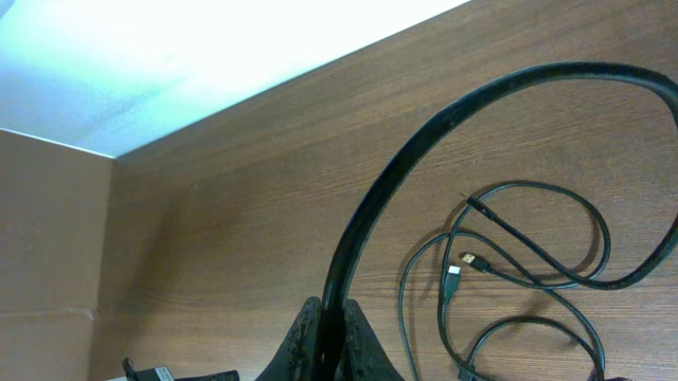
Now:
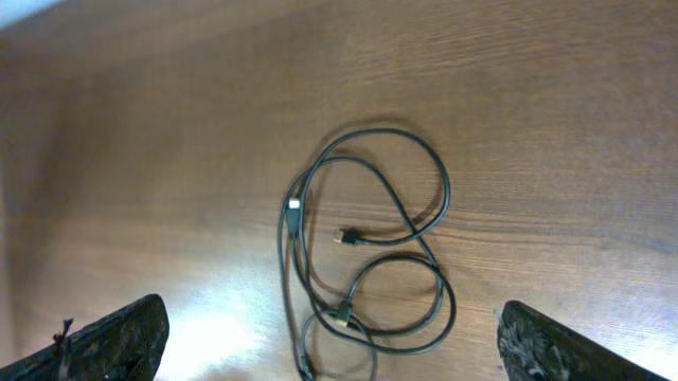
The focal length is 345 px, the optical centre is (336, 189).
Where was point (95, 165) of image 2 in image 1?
[195, 258]
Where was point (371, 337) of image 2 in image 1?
out of view
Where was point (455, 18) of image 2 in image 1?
[525, 111]
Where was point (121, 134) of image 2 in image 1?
[223, 229]
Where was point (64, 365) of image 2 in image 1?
on the gripper
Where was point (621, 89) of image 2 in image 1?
out of view
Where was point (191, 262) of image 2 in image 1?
hidden
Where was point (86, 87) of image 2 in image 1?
[193, 192]
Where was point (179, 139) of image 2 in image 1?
[281, 227]
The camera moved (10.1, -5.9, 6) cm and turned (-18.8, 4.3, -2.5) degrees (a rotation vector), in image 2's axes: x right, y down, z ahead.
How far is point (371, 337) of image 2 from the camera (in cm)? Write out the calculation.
Same point in image 1: out of view, so can't triangulate
Estimated depth ≈ 40.1 cm
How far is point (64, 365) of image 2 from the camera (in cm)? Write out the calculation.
Same point in image 1: it moves with the camera, so can't triangulate
Estimated depth ≈ 6.0 cm
